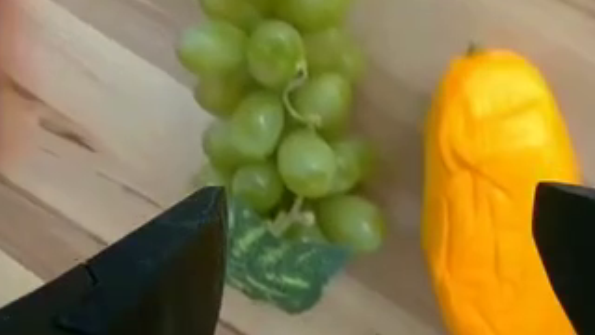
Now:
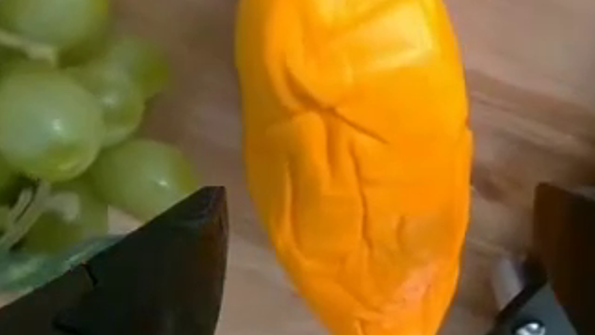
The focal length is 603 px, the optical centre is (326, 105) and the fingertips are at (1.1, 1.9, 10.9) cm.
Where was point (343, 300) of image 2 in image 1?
[479, 326]
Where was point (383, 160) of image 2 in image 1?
[510, 211]
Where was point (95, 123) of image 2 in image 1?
[332, 168]
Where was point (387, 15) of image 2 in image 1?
[517, 116]
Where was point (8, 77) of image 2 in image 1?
[292, 133]
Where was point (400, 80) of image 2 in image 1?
[523, 156]
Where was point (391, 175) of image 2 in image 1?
[517, 222]
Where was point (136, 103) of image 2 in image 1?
[355, 171]
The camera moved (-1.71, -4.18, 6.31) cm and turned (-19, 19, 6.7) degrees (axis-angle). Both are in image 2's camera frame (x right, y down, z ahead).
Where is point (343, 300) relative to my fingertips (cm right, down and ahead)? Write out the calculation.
In image 1: (479, 326)
Lens distortion: small
With the camera's turn undone = (479, 326) rotated by (19, -19, -6.7) degrees = (283, 106)
Disparity in y = 106 - 300 = -194 px
Pixels from centre = 106 - 105 = 1 px
Depth = (focal length · move down - pixels from centre · move ahead) / disparity = (603 · (-4.18) - 1 · 6.31) / (-194) = (-2520.54 - 6.31) / (-194) = -2526.85 / (-194) = 13.0 cm
Right of the camera = (x - centre x) · depth / focal length = (343 - 326) · 13.0 / 603 = 0.4 cm
Down from the camera = (y - centre y) · depth / focal length = (300 - 105) · 13.0 / 603 = 4.2 cm
From the fingertips = (right, down, depth) - fingertips = (0.4, 4.2, 13.0) - (1.1, 1.9, 10.9) = (-0.7, 2.3, 2.1) cm
Between the fingers? no
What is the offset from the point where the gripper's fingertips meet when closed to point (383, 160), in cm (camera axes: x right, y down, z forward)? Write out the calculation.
In image 1: (510, 211)
Lens distortion: small
With the camera's turn undone = (510, 211) rotated by (19, -19, -6.7) degrees = (302, -2)
Disparity in y = -2 - 160 = -162 px
Pixels from centre = -2 - 105 = -107 px
Depth = (focal length · move down - pixels from centre · move ahead) / disparity = (603 · (-4.18) - (-107) · 6.31) / (-162) = (-2520.54 - (-675.17)) / (-162) = -1845.37 / (-162) = 11.4 cm
Right of the camera = (x - centre x) · depth / focal length = (383 - 326) · 11.4 / 603 = 1.1 cm
Down from the camera = (y - centre y) · depth / focal length = (160 - 105) · 11.4 / 603 = 1.0 cm
From the fingertips = (right, down, depth) - fingertips = (1.1, 1.0, 11.4) - (1.1, 1.9, 10.9) = (0.0, -0.9, 0.5) cm
Between the fingers? maybe
